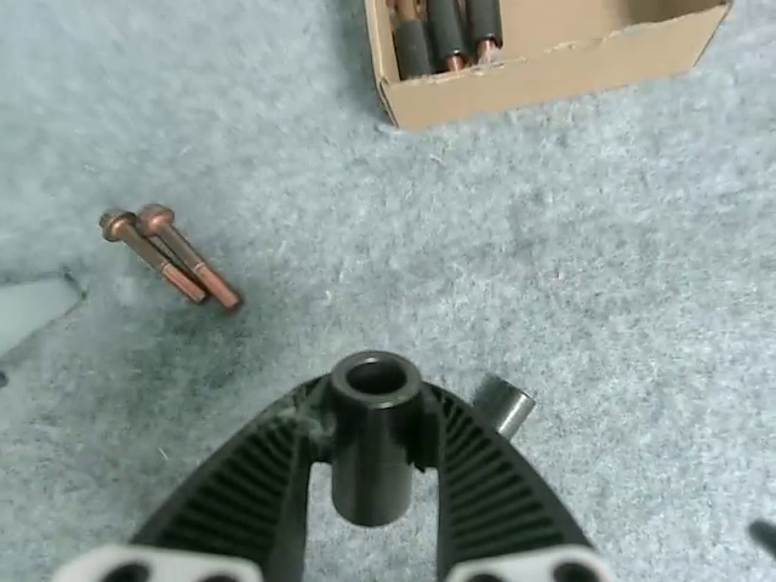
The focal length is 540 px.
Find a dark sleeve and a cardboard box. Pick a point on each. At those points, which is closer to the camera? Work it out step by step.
Dark sleeve: at (374, 443), depth ~ 11.2 cm
Cardboard box: at (546, 67), depth ~ 26.3 cm
Depths: 11.2 < 26.3
Closer: dark sleeve
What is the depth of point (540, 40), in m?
0.301
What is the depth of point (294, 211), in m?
0.302
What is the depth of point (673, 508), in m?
0.238
